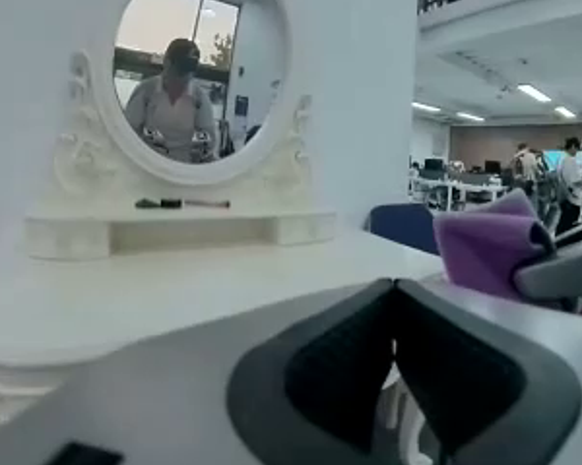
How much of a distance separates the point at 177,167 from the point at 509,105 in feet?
18.73

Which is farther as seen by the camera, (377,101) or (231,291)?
(377,101)

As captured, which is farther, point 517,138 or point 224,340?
point 517,138

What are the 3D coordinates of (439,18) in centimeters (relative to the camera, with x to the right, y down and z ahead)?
(155.9, -234.3, 234.1)

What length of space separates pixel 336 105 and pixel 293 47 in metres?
0.23

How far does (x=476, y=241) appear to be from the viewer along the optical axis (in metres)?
0.18

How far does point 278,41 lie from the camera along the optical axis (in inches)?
29.16

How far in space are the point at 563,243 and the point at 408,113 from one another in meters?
1.00

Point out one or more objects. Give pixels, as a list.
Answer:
- oval mirror (194,82)

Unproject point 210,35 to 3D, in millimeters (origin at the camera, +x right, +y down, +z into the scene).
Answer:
(-244, -492, 674)

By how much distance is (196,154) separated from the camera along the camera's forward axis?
751mm

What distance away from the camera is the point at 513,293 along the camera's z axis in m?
0.17

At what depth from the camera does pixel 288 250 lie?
742 mm

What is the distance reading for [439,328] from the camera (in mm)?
86

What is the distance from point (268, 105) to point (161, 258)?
1.563 feet

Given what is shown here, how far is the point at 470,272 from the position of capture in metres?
0.19

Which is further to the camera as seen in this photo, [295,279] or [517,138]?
[517,138]

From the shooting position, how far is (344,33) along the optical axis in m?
0.79
